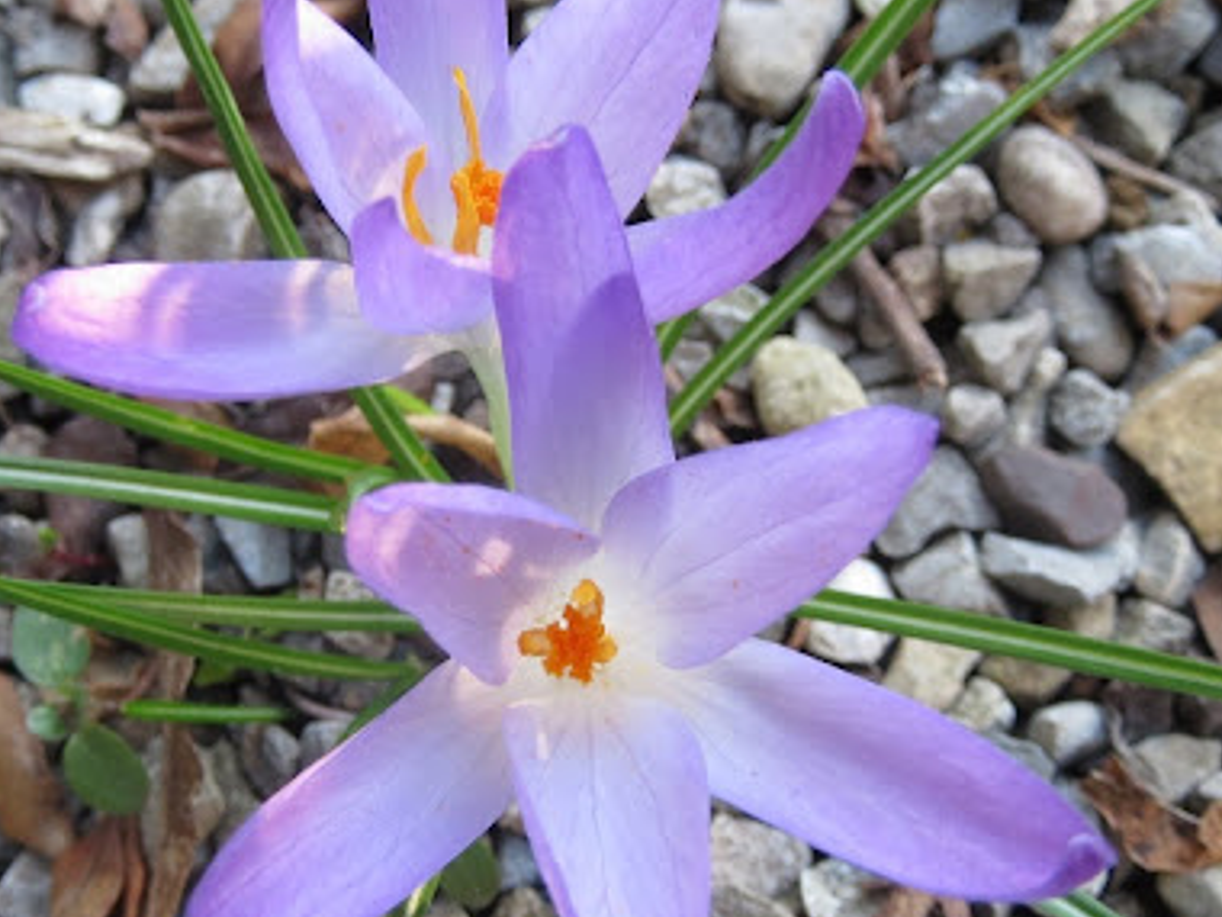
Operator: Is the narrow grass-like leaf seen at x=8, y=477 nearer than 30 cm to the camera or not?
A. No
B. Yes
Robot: B. Yes
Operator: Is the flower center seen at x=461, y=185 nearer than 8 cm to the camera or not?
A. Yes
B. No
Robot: B. No
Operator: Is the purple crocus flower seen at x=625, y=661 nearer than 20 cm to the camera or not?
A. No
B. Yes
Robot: B. Yes
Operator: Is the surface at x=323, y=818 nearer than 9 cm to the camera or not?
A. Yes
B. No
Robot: B. No
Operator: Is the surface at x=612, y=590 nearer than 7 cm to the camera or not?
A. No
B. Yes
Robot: A. No
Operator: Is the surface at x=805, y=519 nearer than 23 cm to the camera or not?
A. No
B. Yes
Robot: B. Yes
